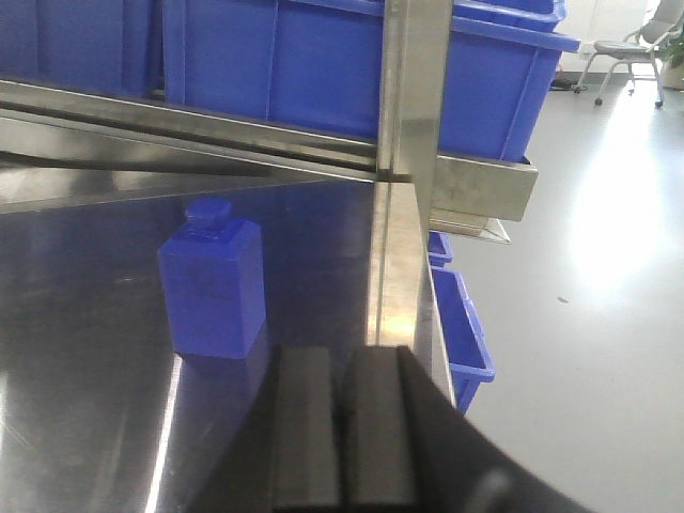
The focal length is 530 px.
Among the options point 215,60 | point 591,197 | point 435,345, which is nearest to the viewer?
point 435,345

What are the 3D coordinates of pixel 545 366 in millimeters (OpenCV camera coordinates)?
(546, 343, 1432)

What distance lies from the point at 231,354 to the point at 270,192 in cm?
26.0

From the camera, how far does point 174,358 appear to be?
31.2cm

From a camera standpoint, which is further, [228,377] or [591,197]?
[591,197]

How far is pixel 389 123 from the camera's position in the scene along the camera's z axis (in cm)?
55.7

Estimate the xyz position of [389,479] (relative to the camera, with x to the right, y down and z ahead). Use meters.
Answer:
(0.007, 0.036, 0.080)

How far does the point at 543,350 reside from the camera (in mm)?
1492

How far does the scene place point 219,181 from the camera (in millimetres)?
570

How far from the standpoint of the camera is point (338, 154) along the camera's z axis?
62.0 cm

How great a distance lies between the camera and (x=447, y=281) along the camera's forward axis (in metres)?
1.152

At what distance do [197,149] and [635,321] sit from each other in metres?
1.515

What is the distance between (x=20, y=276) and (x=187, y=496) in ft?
0.790

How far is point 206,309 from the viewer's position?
0.990 feet

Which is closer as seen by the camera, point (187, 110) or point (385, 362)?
point (385, 362)

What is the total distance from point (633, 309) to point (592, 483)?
2.486 feet

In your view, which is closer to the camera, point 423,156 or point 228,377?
point 228,377

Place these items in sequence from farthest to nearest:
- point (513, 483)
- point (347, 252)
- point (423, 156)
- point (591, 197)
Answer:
point (591, 197)
point (423, 156)
point (347, 252)
point (513, 483)

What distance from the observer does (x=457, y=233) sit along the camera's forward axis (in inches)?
26.50

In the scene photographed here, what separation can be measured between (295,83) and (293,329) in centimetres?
36.7

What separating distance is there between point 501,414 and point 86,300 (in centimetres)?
113.4

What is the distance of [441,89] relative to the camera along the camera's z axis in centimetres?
53.4

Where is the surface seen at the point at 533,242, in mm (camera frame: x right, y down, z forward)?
(748, 12, 2076)
